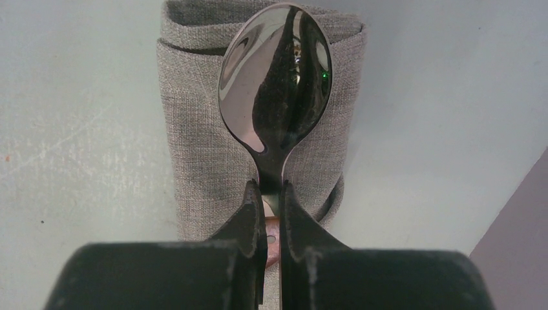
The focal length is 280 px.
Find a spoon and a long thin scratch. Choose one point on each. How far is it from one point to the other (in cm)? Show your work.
Spoon: at (274, 81), depth ≈ 11.0 cm
Long thin scratch: at (83, 128), depth ≈ 15.1 cm
Difference across the image ≈ 10.6 cm
Depth difference = 15.1 - 11.0 = 4.1 cm
Distance = sqrt(difference across the image^2 + depth difference^2) = sqrt(10.6^2 + 4.1^2) = 11.4 cm
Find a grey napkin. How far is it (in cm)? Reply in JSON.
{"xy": [214, 166], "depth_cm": 14.1}
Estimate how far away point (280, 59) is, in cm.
10.8
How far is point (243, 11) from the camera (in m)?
0.127
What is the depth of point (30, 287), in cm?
19.7
